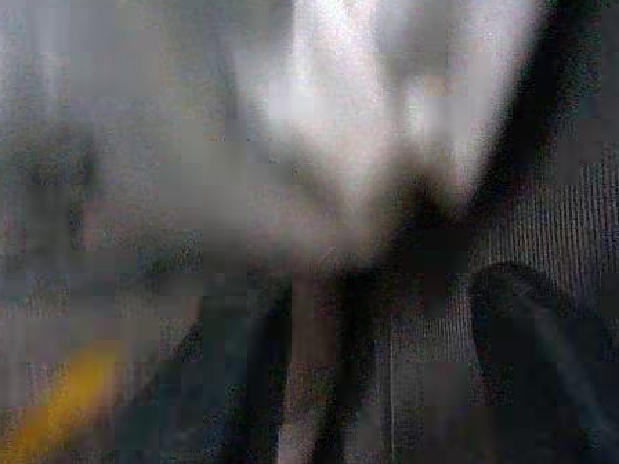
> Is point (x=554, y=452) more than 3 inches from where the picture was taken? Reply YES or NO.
NO
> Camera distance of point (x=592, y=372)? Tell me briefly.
Along the camera's viewing axis, point (x=592, y=372) is 2.5 inches out.
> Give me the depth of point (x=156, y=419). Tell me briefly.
Seen from the camera, point (x=156, y=419) lies at a depth of 2.5 inches.
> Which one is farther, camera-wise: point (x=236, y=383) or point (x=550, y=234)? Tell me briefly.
Between point (x=550, y=234) and point (x=236, y=383), the one that lies farther from the camera is point (x=550, y=234).
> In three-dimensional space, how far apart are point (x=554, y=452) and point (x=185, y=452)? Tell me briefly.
A string stretched from point (x=554, y=452) to point (x=185, y=452) would measure 1.7 inches.
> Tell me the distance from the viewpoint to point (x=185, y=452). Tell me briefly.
Point (x=185, y=452) sits 2.3 inches from the camera.
